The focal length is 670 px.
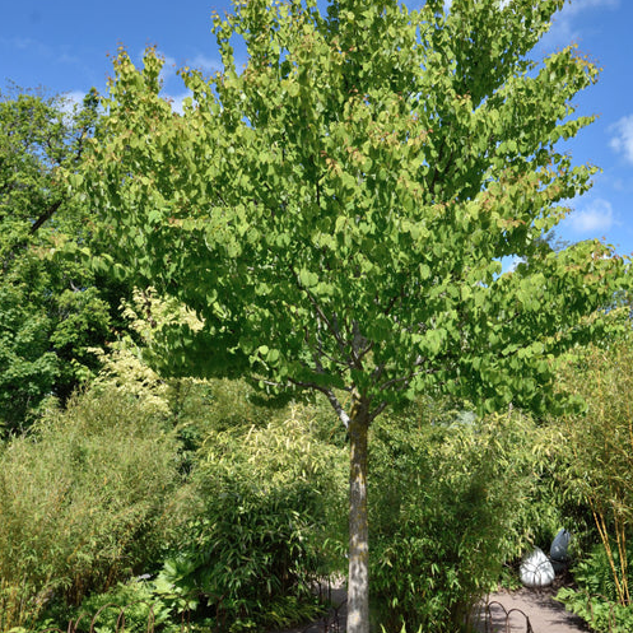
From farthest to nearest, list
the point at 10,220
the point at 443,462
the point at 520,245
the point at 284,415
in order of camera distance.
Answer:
the point at 10,220, the point at 284,415, the point at 443,462, the point at 520,245

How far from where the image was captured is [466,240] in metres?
5.04

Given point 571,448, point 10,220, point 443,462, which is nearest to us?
point 443,462

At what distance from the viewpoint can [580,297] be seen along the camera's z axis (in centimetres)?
523

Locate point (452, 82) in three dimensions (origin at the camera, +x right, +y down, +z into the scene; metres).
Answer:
(1.33, -2.29, 6.36)

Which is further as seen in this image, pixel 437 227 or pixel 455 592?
pixel 455 592

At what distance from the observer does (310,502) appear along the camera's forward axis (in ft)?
30.1

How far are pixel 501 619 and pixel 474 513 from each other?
3011 millimetres

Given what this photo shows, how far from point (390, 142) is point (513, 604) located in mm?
7823

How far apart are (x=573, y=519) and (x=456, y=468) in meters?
4.49

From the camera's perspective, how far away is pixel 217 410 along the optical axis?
476 inches

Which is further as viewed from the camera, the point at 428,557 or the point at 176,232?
the point at 428,557

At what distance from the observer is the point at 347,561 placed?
7.72 m

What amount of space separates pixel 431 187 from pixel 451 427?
3519 mm

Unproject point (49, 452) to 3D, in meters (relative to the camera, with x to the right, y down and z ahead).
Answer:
(-3.43, 1.74, 8.92)

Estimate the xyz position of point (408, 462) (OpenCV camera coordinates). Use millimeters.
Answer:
(1026, 1626, 7478)

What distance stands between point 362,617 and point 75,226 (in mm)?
15581

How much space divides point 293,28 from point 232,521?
6.04 m

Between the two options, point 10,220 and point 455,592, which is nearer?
point 455,592

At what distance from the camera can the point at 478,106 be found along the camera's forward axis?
6472 millimetres

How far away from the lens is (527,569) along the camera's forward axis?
428 inches

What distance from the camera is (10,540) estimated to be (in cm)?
742

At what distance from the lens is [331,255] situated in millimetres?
5376
